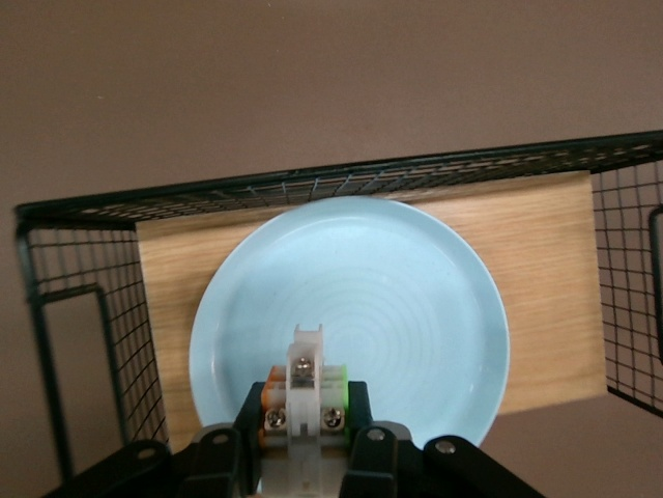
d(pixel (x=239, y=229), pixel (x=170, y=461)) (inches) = 5.8
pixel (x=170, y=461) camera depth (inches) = 4.4
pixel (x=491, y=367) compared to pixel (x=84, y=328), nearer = pixel (x=491, y=367)
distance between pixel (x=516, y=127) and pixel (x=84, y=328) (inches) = 18.8
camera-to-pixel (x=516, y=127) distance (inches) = 16.5
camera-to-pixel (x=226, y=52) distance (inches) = 15.1
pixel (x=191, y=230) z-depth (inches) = 9.3
